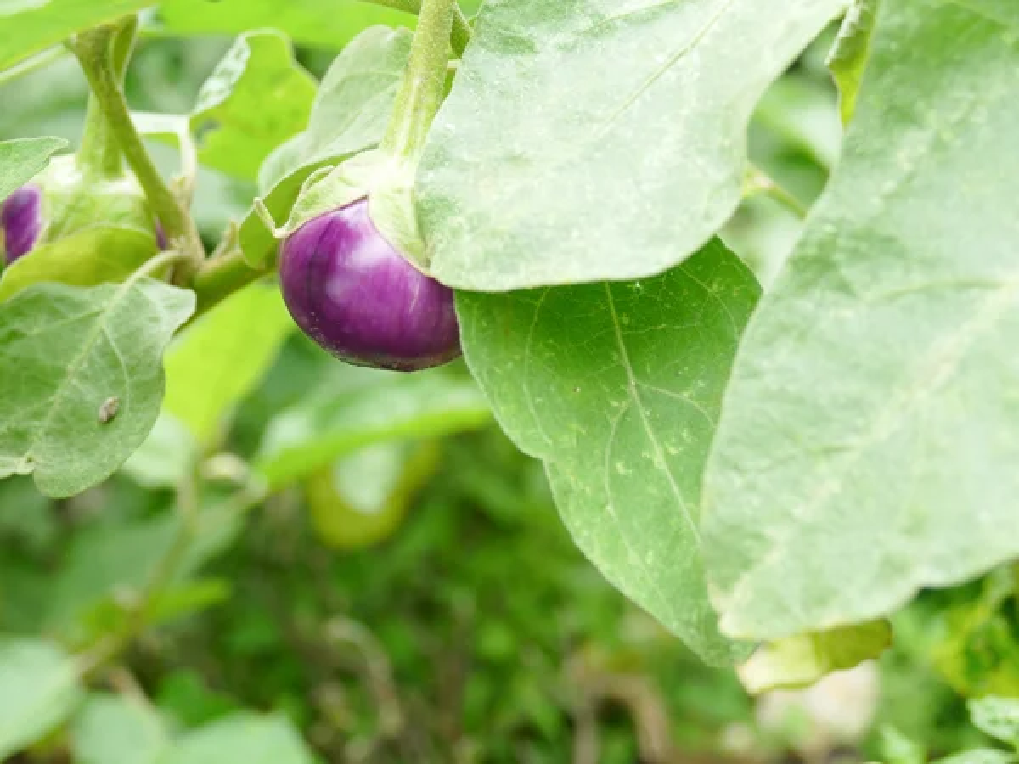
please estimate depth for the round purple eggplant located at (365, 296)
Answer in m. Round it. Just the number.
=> 0.50
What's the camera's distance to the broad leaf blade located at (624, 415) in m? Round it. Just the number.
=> 0.50
